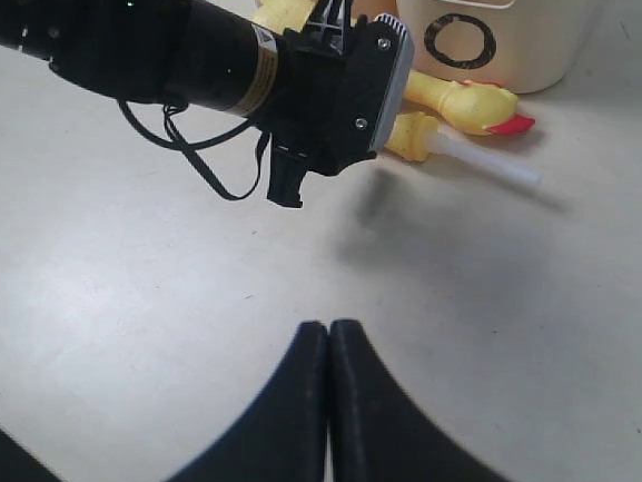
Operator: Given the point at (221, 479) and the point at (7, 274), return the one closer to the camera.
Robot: The point at (221, 479)
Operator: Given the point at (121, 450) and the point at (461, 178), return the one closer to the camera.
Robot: The point at (121, 450)
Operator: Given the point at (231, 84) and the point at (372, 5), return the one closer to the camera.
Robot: The point at (231, 84)
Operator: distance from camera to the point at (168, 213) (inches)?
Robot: 19.2 inches
